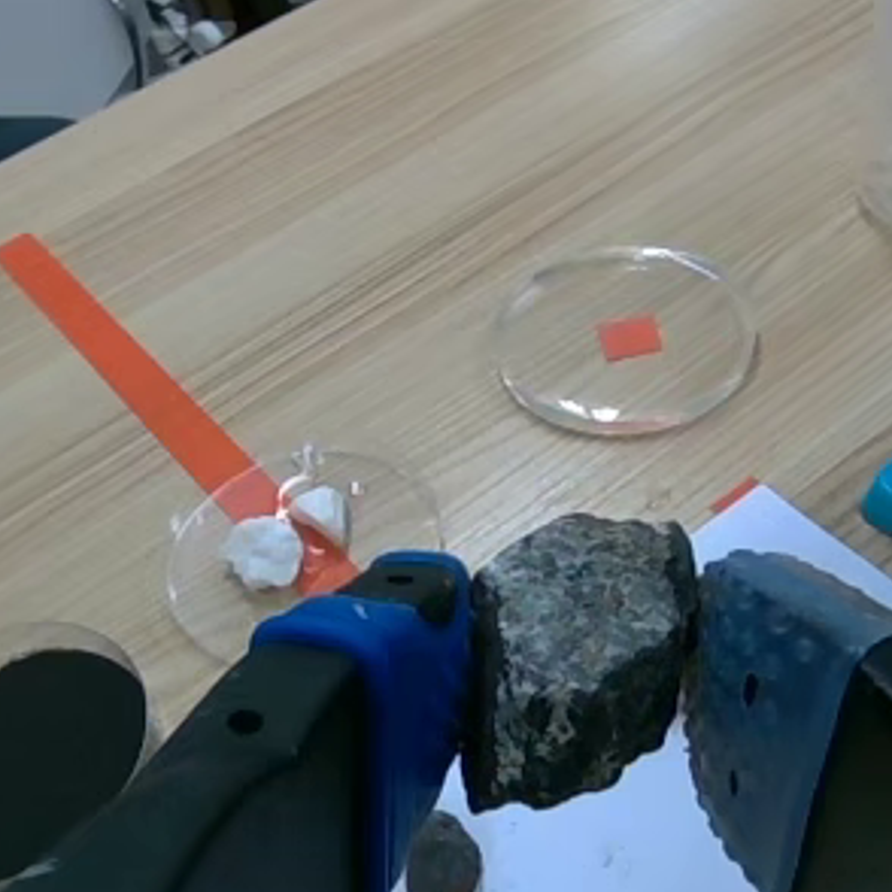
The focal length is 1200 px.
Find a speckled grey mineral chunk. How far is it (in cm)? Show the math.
Pixel: (581, 632)
Edge pixels: (570, 797), (591, 516)
Span in the image = sqrt((591 - 570)^2 + (797 - 516)^2) = 282 px
Physical span ≈ 3.4 cm
Distance = focal length * physical span / span in the image = 1200 * 3.4 / 282 = 14.5 cm
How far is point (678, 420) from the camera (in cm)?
39.0
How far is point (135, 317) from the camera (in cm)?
46.1
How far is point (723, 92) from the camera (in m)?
0.50
